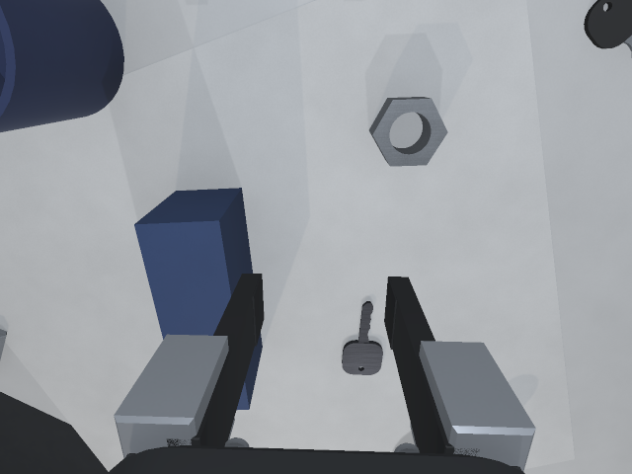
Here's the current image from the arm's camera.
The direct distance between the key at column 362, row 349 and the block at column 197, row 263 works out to 13.4 cm.
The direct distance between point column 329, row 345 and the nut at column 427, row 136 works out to 14.9 cm.
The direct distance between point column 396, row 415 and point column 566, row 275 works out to 15.2 cm.
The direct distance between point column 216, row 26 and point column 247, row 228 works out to 10.6 cm.
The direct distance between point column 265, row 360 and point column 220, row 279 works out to 10.9 cm.
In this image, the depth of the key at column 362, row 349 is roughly 25.9 cm.
